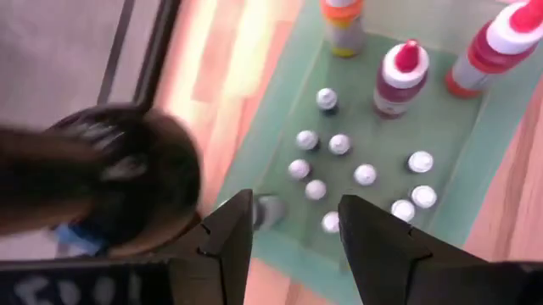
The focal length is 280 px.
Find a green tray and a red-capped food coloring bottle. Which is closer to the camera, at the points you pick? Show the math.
Green tray: pixel (453, 127), depth ≈ 25.3 cm
Red-capped food coloring bottle: pixel (402, 74), depth ≈ 17.7 cm
Depths: 17.7 < 25.3
Closer: red-capped food coloring bottle
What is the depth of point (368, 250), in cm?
8.1
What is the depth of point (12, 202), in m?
0.121
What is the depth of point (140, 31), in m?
0.370
